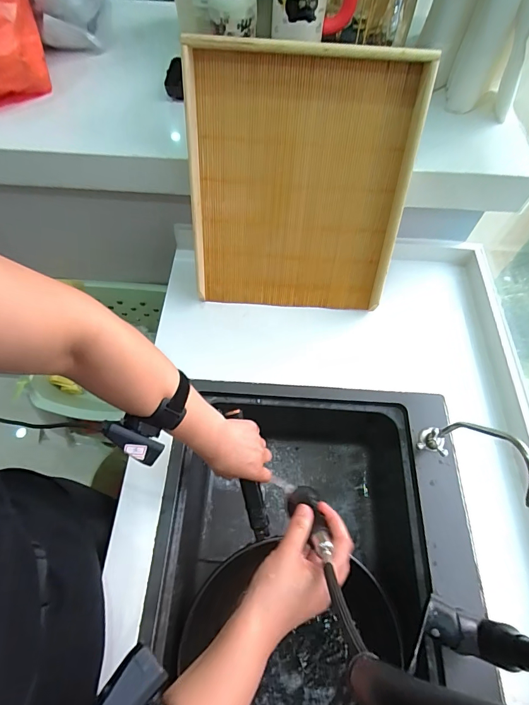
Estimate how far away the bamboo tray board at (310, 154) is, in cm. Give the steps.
Opposite edges: (310, 43), (310, 307)
Real span ~ 43.0 cm
Span in the image = 307 - 43 = 264 px
Focal length ~ 370 px
Distance from the camera = focal length * real span / span in the image = 370 * 43.0 / 264 = 60.3 cm
